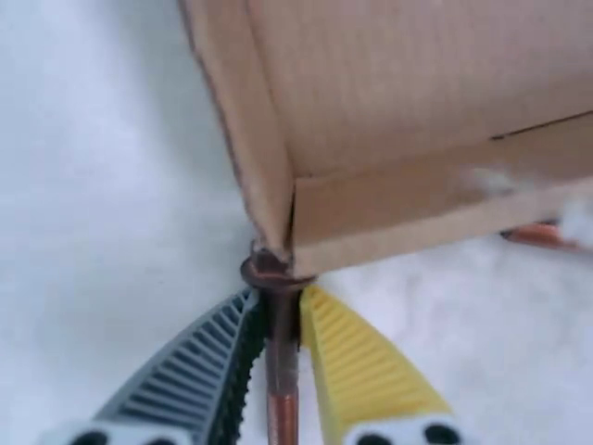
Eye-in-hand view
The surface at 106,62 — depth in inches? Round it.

5

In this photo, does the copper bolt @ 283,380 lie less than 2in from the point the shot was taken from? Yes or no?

no

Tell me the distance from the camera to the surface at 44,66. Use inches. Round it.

5

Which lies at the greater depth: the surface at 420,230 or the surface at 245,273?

surface at 245,273

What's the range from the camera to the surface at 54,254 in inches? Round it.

5

